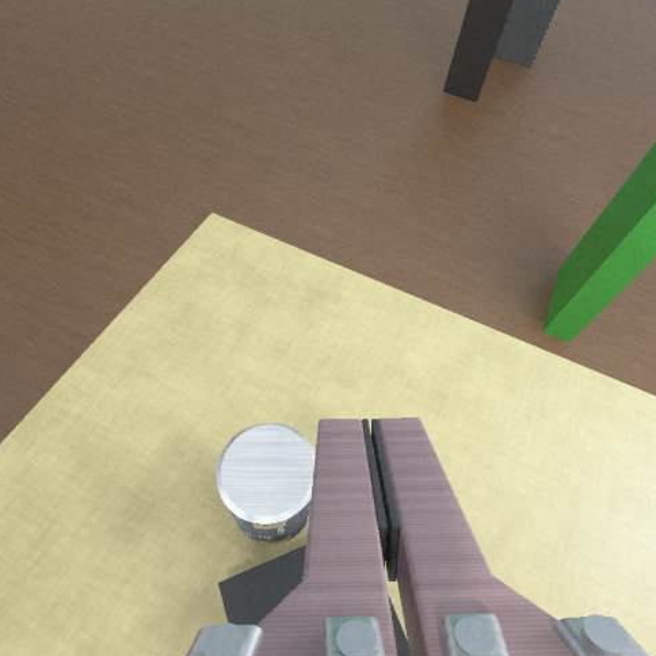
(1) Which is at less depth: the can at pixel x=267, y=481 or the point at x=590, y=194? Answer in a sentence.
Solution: For the can at pixel x=267, y=481 versus the point at x=590, y=194, closer to the camera is the can at pixel x=267, y=481.
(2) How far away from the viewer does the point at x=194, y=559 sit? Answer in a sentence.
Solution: Relative to the camera, the point at x=194, y=559 sits at a depth of 15.0 in.
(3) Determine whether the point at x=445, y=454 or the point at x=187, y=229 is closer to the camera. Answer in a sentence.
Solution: Of the point at x=445, y=454 and the point at x=187, y=229, the camera is closer to the point at x=445, y=454.
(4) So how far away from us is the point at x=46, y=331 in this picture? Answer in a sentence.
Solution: The point at x=46, y=331 lies at roughly 54.6 in from the camera.
